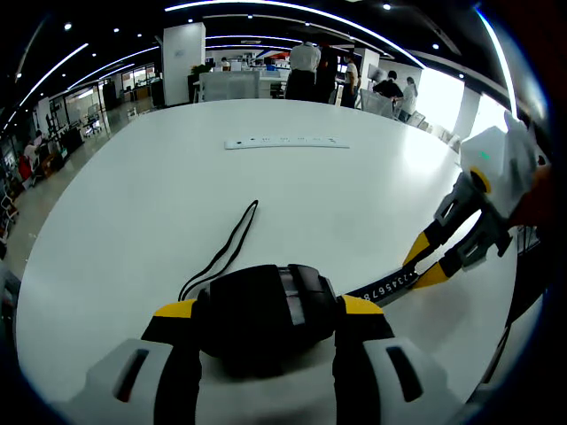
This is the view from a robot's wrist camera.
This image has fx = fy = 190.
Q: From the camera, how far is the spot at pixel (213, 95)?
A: The camera is 136.5 centimeters from the spot at pixel (213, 95).
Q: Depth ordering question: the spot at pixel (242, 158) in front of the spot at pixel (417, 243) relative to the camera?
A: nope
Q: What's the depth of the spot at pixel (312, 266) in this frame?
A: It's about 18.3 centimeters away.
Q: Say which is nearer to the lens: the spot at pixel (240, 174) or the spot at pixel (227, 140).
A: That would be the spot at pixel (240, 174).
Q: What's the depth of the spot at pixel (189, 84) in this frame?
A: Estimated at 335.5 centimeters.
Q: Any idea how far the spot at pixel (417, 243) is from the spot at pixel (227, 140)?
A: Looks like 39.9 centimeters.
